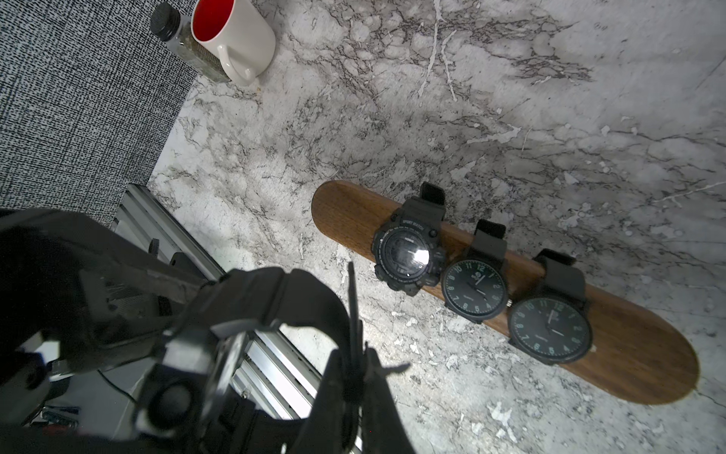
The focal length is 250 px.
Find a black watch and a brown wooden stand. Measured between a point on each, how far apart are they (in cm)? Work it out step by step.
Black watch: at (407, 249), depth ≈ 18.1 cm
Brown wooden stand: at (641, 363), depth ≈ 13.9 cm
Gap across the image ≈ 13.1 cm
Depth gap = 18.1 - 13.9 = 4.2 cm
Straight-line distance = √(gap across the image² + depth gap²) = √(13.1² + 4.2²) = 13.8 cm
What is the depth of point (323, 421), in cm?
6.3
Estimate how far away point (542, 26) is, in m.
0.26
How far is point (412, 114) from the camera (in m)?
0.30
